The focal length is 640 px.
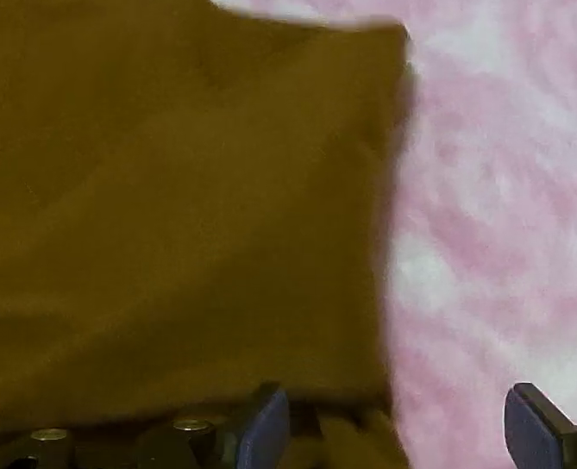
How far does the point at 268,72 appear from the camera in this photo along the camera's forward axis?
0.908ft

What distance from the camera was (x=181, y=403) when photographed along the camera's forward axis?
0.18m

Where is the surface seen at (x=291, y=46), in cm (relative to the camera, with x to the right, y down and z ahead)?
(0.0, -8.6, 28.6)

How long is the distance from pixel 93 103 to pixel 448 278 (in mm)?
182

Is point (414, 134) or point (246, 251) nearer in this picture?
point (246, 251)

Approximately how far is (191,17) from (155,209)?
11.9cm

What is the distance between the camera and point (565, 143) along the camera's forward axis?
250 mm

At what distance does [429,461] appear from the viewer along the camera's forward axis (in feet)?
0.63

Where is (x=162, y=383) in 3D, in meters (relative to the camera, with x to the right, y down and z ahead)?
(-0.038, 0.043, 0.183)

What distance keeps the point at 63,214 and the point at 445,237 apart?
0.512 feet

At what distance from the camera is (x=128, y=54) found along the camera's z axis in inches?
12.02

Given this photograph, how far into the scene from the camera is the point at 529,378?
7.89 inches

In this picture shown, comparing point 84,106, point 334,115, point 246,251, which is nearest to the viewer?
point 246,251

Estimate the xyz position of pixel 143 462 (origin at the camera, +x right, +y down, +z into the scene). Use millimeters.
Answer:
(-22, 33, 88)

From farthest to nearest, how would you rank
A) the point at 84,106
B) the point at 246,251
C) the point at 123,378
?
the point at 84,106 → the point at 246,251 → the point at 123,378

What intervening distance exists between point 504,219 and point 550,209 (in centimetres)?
2.0

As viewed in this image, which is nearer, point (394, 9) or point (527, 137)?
point (527, 137)

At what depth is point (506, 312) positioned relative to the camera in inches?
8.48

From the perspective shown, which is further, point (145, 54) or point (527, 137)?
point (145, 54)

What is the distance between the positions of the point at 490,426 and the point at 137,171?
0.17 meters

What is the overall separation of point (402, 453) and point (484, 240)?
3.51 inches

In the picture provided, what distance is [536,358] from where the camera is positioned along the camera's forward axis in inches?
8.04

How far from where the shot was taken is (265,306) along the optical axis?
0.21 meters
